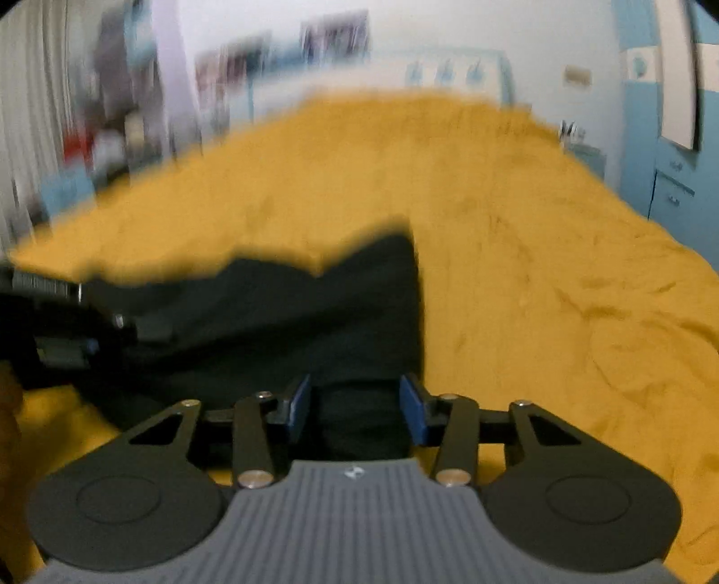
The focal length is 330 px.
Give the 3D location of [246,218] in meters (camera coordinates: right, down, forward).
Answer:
(-0.170, -0.131, 0.499)

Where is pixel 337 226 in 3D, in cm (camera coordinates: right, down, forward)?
(-2.2, -9.4, 41.4)

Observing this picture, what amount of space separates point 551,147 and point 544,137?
8.74 inches

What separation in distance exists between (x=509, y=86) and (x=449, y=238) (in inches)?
72.57

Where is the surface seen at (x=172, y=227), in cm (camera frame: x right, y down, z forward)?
(-32.4, -13.4, 52.8)

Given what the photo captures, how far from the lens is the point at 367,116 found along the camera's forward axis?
1.263 m

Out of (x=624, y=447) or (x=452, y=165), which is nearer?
(x=624, y=447)

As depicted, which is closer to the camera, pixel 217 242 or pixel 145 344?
pixel 145 344

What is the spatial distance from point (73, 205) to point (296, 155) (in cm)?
176.5

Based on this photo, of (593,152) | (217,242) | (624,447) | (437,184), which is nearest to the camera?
(624,447)

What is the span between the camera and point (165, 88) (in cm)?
172.7

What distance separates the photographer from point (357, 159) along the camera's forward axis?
29.57 inches

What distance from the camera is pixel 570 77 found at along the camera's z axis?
1.362 meters

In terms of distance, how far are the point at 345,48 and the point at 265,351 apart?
83.58 inches

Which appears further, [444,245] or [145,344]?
[444,245]

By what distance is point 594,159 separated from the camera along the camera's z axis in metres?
1.244

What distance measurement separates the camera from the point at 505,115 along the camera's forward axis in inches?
44.29

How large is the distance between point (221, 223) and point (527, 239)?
439mm

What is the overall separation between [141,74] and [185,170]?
5.954ft

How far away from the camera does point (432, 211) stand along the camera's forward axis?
0.416 metres

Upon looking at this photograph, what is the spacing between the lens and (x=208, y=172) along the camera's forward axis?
90.7 centimetres

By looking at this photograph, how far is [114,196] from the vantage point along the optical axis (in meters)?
0.823

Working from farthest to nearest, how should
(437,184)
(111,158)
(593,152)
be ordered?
1. (111,158)
2. (593,152)
3. (437,184)
